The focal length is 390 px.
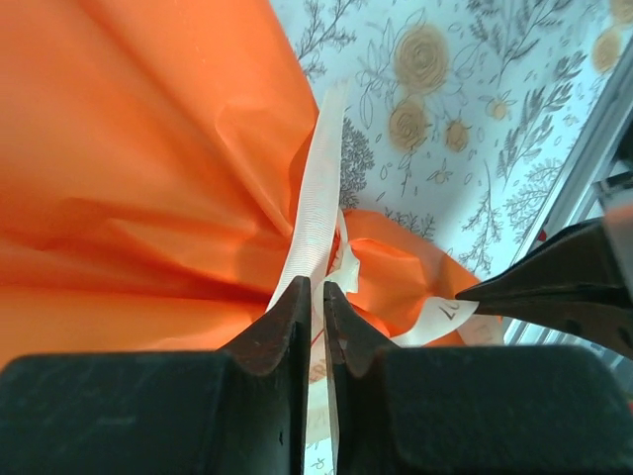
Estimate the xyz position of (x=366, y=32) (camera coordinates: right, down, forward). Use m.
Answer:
(0.032, -0.121, 0.227)

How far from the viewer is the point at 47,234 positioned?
6.42 inches

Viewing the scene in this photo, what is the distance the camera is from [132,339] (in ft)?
0.52

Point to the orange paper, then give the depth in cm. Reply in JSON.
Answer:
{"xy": [148, 148], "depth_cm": 15.8}

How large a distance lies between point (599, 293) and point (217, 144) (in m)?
0.16

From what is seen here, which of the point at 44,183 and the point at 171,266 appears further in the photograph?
the point at 171,266

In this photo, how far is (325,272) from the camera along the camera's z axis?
0.568 feet

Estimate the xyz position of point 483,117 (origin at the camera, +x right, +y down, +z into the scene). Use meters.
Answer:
(0.118, -0.083, 0.265)

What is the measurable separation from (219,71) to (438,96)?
16.3cm

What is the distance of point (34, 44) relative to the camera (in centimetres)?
14.0

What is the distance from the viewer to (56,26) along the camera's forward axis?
14.1cm

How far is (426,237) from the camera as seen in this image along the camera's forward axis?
27.2cm

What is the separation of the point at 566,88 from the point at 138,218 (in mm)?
304

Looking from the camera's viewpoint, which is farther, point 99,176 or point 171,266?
point 171,266

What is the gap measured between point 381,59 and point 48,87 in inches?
6.86

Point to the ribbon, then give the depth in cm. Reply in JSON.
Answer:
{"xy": [318, 198], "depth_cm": 16.6}

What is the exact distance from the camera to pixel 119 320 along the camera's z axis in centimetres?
16.1

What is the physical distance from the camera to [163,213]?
0.546 feet
